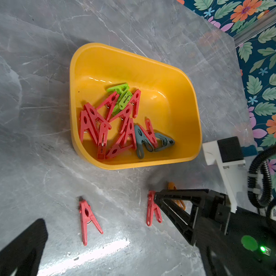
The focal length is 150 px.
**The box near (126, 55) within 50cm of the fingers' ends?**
Yes

